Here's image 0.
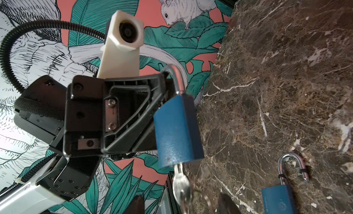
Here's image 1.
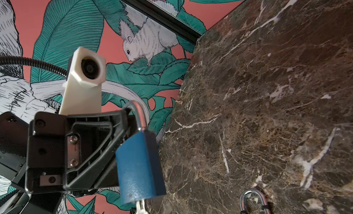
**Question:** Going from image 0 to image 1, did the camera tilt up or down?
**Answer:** up

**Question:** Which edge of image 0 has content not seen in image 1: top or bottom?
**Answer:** bottom

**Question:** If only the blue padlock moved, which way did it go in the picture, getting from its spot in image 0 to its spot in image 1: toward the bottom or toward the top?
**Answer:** toward the bottom

